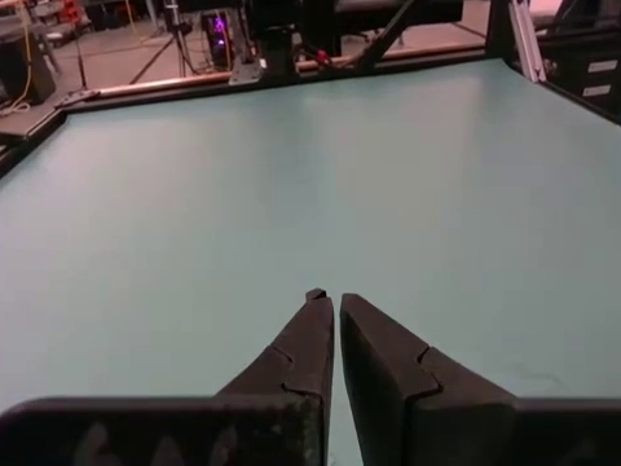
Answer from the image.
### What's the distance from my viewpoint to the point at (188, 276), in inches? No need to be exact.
About 12in.

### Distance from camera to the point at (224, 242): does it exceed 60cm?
No.

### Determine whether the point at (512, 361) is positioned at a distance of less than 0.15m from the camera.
No.

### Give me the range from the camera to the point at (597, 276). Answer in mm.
About 259mm.

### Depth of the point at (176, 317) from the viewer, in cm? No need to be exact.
About 27cm.

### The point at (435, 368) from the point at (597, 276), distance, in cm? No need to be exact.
About 25cm.

